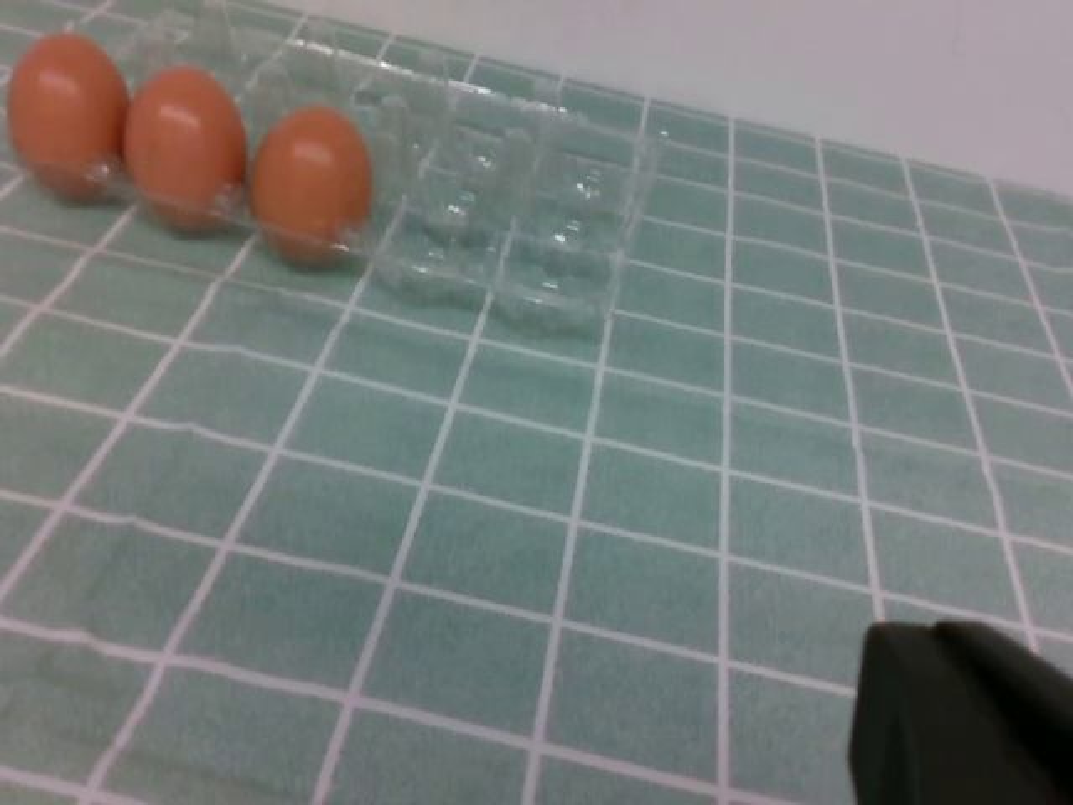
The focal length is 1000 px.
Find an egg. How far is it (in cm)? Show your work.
Position in the image: (69, 99)
Endpoints: (54, 191), (77, 33)
Apparent size = sqrt((77 - 54)^2 + (191 - 33)^2) = 160 px
True size ≈ 5.6 cm
Depth = focal length * true size / apparent size = 1000 * 5.6 / 160 = 35.0 cm
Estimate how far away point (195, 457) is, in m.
0.283
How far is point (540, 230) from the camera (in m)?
0.405
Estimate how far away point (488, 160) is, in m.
0.437
